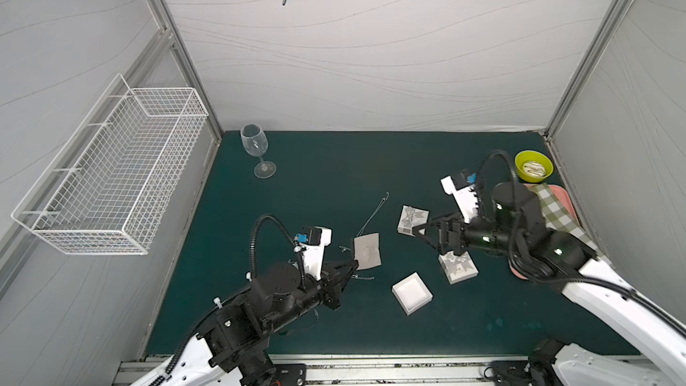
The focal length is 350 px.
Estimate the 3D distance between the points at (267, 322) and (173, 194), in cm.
33.4
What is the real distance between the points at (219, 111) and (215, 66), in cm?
18.8
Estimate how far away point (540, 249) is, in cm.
53.9
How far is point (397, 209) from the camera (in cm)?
100.7
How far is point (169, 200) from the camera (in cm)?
67.4
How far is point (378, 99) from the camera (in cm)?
114.9
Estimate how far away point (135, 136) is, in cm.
78.3
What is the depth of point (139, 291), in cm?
84.3
